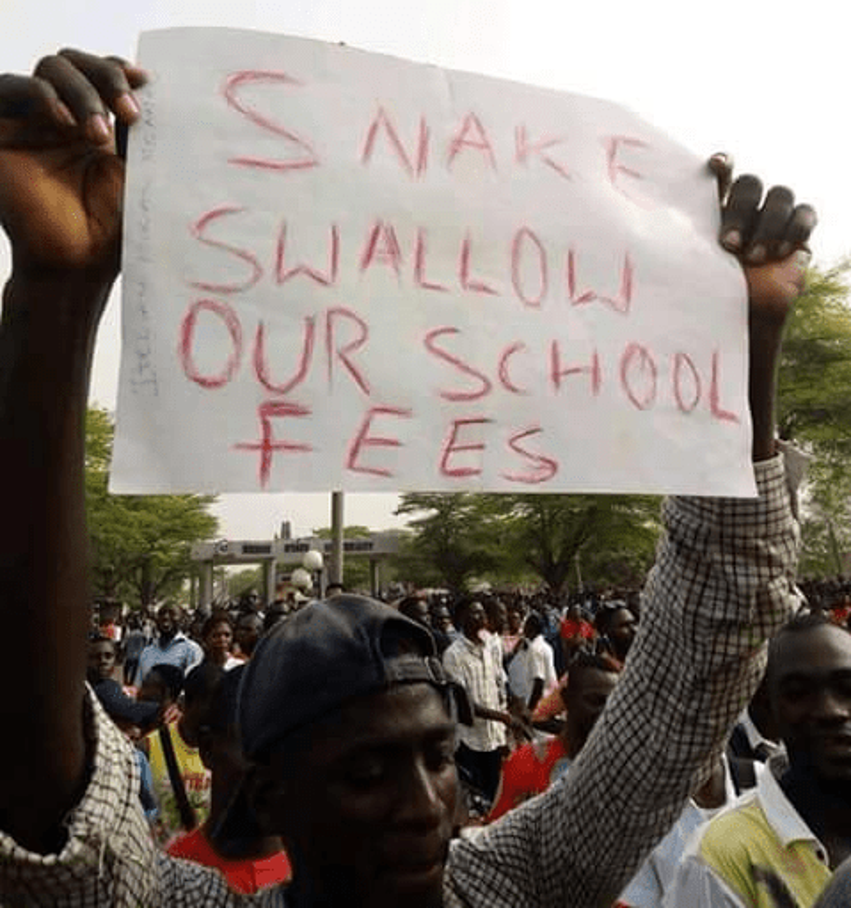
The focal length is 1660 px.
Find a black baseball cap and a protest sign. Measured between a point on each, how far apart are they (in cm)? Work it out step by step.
Black baseball cap: at (329, 665), depth ≈ 171.9 cm
Protest sign: at (416, 285), depth ≈ 176.4 cm
Difference in the image plane ≈ 40.8 cm
Depth difference = 176.4 - 171.9 = 4.5 cm
Straight-line distance = √(difference in the image plane² + depth difference²) = √(40.8² + 4.5²) = 41.0 cm
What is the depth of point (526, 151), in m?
1.836
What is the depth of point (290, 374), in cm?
169.6
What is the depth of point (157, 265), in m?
1.655
